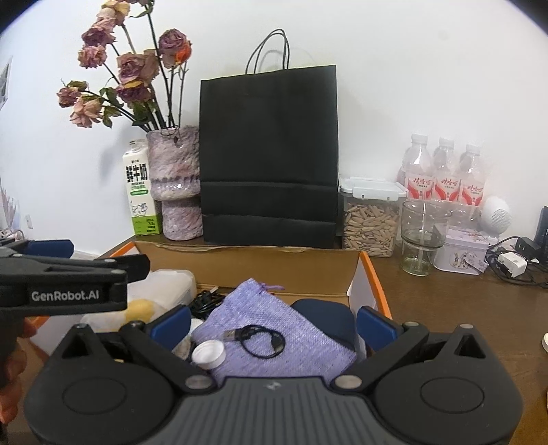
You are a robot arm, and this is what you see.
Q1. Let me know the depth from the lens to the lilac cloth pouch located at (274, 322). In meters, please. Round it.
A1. The z-distance from the camera to the lilac cloth pouch located at (274, 322) is 0.23 meters.

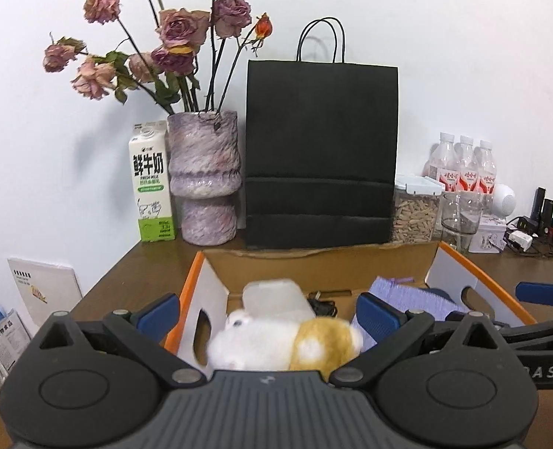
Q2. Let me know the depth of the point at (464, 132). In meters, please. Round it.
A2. The z-distance from the camera to the point at (464, 132) is 0.51 meters.

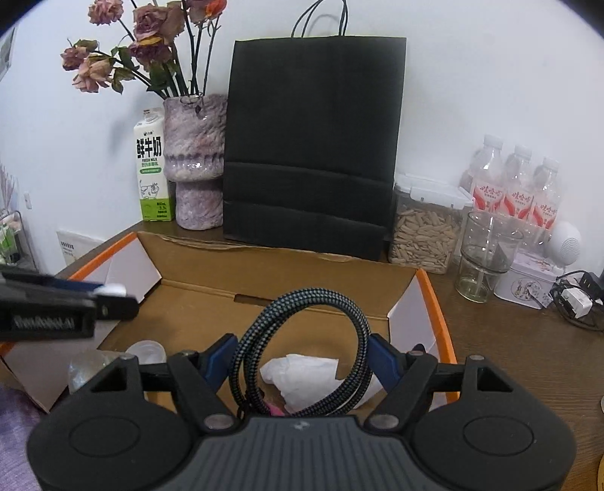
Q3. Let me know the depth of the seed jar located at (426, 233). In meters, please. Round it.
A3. The z-distance from the camera to the seed jar located at (426, 233) is 0.37 meters.

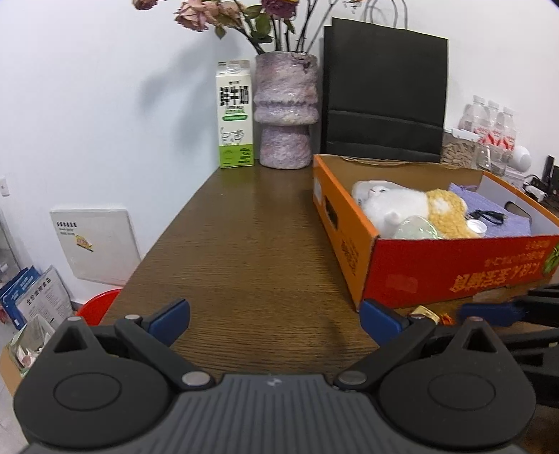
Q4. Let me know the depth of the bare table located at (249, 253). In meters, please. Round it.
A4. The z-distance from the camera to the bare table located at (249, 253) is 0.28 meters.

